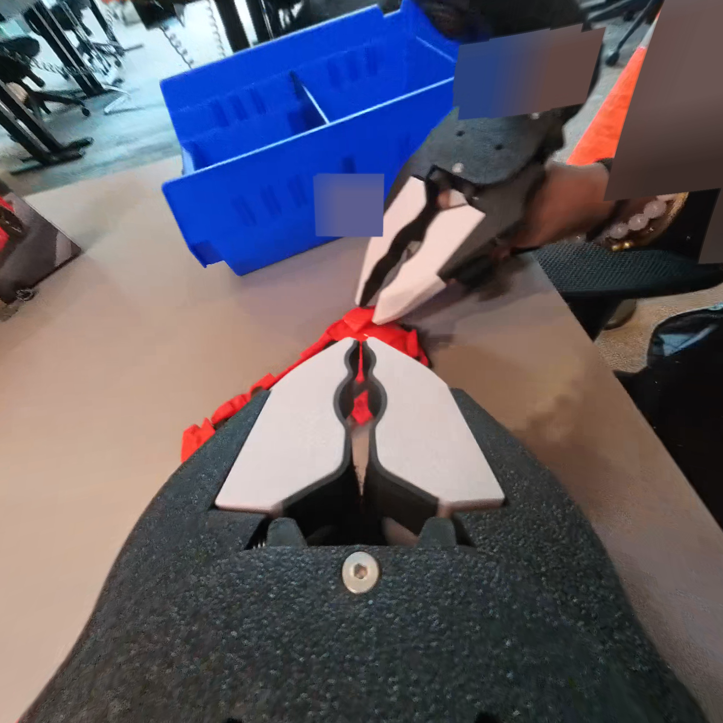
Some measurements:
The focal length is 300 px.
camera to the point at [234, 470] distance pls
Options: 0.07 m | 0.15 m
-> 0.07 m
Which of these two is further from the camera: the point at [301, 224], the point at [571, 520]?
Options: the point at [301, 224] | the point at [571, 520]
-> the point at [301, 224]
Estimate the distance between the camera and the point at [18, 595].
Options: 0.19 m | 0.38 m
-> 0.19 m
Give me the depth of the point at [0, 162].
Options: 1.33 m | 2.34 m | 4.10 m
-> 2.34 m
